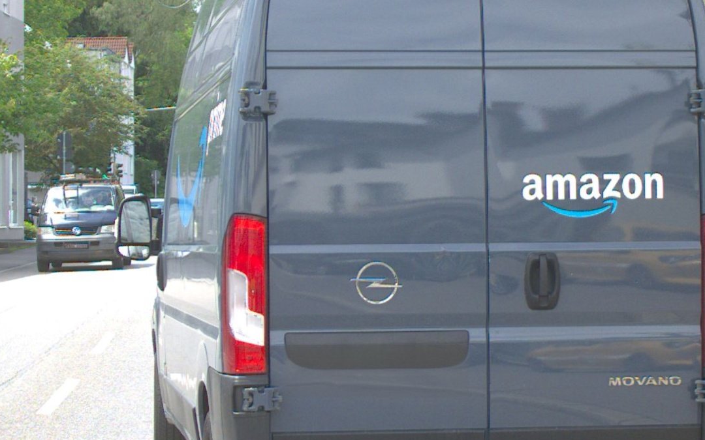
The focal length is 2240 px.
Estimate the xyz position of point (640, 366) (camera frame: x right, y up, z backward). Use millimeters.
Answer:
(1067, -539, -8317)

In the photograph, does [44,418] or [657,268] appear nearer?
[657,268]

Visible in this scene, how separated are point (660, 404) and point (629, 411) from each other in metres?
0.12

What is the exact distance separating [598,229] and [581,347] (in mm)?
436

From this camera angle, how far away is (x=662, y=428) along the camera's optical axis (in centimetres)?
830

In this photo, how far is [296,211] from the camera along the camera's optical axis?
8087 millimetres

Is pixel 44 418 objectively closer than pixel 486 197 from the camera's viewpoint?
No

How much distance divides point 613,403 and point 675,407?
240 millimetres

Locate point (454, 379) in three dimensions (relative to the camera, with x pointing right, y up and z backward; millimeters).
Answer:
(376, -584, -8251)

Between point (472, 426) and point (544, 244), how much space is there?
0.72m

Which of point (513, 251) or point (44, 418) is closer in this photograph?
point (513, 251)

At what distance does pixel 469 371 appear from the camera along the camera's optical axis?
8.26 m

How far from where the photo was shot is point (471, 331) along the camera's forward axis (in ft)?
27.0

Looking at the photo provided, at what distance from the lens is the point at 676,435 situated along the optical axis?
8.33 metres

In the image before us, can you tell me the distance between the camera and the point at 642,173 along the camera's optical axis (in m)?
8.33

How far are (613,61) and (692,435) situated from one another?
141 cm

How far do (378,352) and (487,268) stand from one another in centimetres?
50

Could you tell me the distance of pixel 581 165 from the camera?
8.27 metres

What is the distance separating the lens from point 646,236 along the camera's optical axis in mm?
8275

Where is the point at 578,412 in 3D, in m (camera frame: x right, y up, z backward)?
(0.85, -0.72, -8.38)

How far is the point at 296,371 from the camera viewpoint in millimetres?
8133
